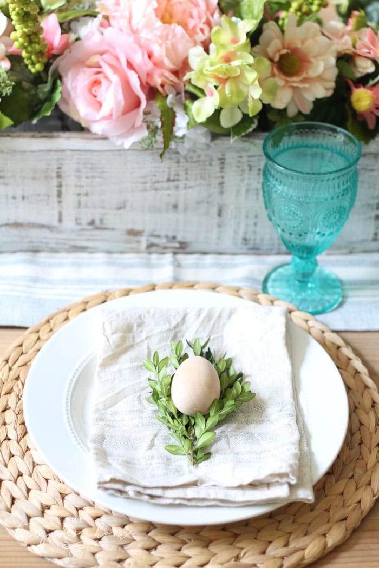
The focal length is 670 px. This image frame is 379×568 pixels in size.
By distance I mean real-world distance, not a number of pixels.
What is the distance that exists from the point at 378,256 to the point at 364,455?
42cm

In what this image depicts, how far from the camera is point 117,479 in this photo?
1.89 feet

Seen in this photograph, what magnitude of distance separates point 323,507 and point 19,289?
0.51 meters

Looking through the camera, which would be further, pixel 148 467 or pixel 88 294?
pixel 88 294

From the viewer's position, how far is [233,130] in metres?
0.86

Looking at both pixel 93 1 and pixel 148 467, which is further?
pixel 93 1

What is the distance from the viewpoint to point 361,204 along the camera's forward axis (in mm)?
974

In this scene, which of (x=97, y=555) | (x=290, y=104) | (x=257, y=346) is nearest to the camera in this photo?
(x=97, y=555)

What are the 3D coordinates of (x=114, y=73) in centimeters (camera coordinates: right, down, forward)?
(-9, -26, 82)

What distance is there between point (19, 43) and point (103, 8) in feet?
0.37

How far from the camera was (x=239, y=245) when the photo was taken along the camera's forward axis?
101 centimetres

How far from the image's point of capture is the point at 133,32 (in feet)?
2.69

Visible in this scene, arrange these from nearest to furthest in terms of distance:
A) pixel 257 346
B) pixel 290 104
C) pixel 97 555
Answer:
pixel 97 555 → pixel 257 346 → pixel 290 104

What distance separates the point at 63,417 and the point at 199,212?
42cm

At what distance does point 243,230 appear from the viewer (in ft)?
3.27

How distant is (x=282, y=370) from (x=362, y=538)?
18 centimetres

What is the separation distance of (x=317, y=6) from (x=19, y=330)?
0.57 meters

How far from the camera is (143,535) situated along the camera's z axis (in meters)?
0.61

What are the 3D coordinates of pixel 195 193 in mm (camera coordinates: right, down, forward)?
(9, -129, 957)

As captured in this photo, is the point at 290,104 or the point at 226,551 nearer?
the point at 226,551

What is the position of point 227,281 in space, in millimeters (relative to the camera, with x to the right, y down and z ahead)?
(55, -4, 964)

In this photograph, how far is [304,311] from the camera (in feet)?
3.00

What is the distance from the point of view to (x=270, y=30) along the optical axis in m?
0.84
